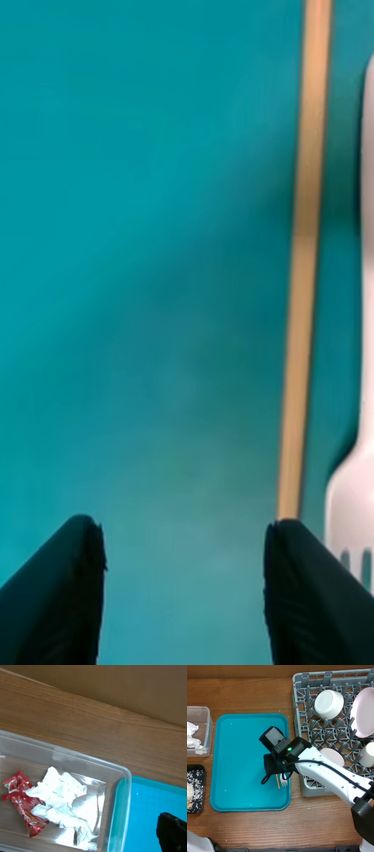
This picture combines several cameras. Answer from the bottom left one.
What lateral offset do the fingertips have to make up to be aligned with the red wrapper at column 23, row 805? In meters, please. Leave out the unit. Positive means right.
-0.107
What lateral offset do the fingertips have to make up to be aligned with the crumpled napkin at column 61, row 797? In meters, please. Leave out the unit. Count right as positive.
-0.035
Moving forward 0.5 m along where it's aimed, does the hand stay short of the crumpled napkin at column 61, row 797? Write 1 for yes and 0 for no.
0
